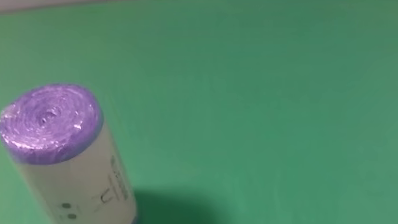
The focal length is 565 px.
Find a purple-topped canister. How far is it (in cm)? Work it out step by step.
Position in the image: (69, 167)
Endpoints: (32, 190), (113, 142)
Size in the image = sqrt((113 - 32)**2 + (190 - 142)**2) = 94 px
Physical size ~ 6.2 cm
Distance = focal length * physical size / size in the image = 565 * 6.2 / 94 = 37.3 cm
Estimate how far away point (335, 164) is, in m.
0.473
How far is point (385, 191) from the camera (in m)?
0.450
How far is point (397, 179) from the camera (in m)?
0.458
